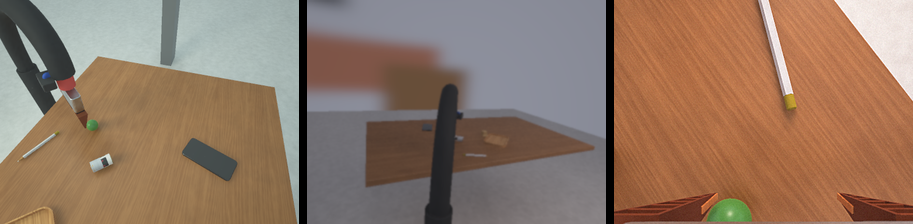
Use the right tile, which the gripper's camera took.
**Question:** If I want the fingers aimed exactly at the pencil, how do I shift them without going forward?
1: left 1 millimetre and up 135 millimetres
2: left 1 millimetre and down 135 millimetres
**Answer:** 1

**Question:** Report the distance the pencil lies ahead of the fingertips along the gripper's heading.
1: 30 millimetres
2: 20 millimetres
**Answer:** 1

